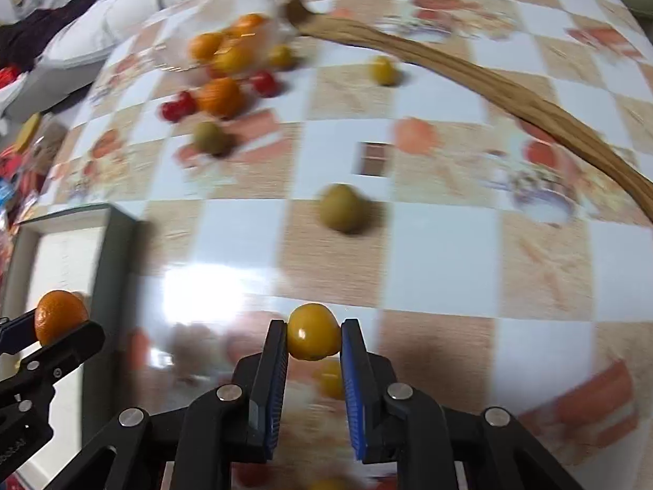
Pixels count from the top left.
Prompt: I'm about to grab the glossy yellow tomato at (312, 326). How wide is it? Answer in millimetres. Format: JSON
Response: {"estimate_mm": 19}

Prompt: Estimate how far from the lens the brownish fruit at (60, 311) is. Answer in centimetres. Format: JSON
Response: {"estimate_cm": 13.4}

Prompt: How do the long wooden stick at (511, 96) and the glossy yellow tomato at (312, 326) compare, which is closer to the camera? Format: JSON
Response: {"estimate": "glossy yellow tomato"}

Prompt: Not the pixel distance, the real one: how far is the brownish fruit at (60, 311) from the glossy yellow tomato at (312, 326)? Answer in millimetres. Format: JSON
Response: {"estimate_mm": 138}

